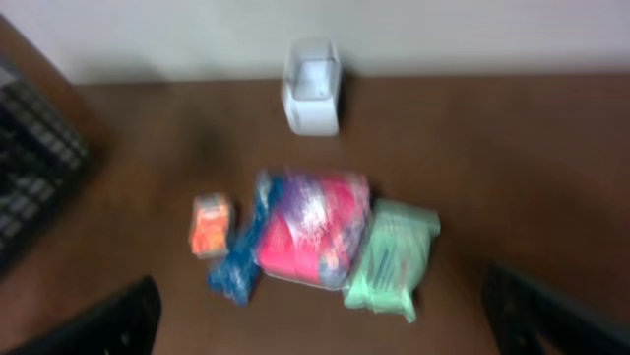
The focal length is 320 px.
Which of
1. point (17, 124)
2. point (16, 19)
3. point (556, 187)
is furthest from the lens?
point (16, 19)

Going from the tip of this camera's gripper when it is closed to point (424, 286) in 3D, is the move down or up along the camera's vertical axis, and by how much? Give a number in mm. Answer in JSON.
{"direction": "down", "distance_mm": 94}

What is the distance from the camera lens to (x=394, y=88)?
582 mm

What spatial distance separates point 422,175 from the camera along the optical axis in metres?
0.46

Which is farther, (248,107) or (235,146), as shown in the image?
(248,107)

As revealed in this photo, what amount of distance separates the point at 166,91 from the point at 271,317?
607mm

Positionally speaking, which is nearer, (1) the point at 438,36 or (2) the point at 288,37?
(1) the point at 438,36

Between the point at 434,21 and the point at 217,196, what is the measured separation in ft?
1.47

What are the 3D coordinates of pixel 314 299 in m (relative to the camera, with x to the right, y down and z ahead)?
(0.003, 0.151, 0.393)

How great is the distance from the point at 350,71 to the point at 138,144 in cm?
46.2

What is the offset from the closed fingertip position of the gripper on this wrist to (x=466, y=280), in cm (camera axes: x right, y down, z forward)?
(17.7, 8.5, 27.0)

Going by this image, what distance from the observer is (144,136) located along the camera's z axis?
0.68 m

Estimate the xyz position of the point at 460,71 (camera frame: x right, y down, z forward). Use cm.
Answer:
(26.2, -18.5, 56.1)

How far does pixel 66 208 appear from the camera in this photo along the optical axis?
600 mm

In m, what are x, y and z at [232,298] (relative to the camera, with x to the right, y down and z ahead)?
(-0.104, 0.159, 0.417)

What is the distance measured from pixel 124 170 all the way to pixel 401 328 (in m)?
0.57

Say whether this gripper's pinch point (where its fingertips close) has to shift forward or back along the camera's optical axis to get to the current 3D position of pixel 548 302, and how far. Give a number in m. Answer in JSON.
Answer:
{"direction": "back", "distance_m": 0.026}

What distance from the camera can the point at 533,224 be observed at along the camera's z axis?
38.3cm

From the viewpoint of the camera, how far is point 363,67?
2.000 feet

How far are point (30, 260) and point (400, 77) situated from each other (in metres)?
0.73

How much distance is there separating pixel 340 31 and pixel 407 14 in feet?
0.38

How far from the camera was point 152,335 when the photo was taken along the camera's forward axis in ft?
0.30

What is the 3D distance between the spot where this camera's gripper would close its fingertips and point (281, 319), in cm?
32.6

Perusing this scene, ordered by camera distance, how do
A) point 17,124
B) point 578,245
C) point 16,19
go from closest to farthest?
point 578,245 → point 17,124 → point 16,19

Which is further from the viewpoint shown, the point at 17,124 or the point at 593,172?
the point at 17,124

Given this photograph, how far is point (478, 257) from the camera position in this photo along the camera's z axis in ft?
1.23

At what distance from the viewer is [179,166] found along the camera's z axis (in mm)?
594
